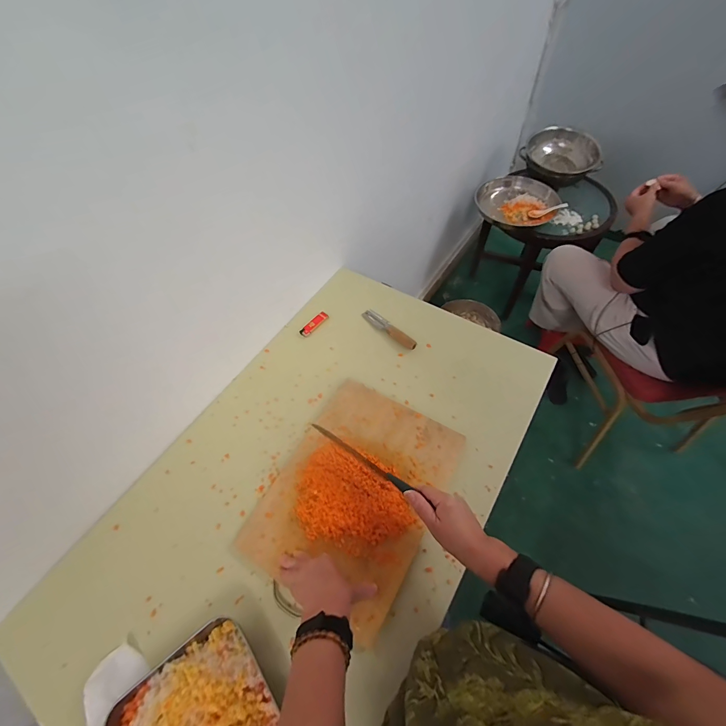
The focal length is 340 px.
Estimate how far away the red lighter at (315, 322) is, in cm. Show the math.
Edge pixels: (301, 335), (326, 313)
True span across the view ≈ 8.3 cm
Span in the image = sqrt((326 - 301)^2 + (335 - 313)^2) = 33 px
Distance = focal length * true span / span in the image = 340 * 8.3 / 33 = 85.5 cm
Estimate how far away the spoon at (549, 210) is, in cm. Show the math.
Edge pixels: (527, 216), (568, 207)
True span across the view ≈ 15.9 cm
Span in the image = sqrt((568 - 527)^2 + (216 - 207)^2) = 42 px
Distance = focal length * true span / span in the image = 340 * 15.9 / 42 = 128.7 cm
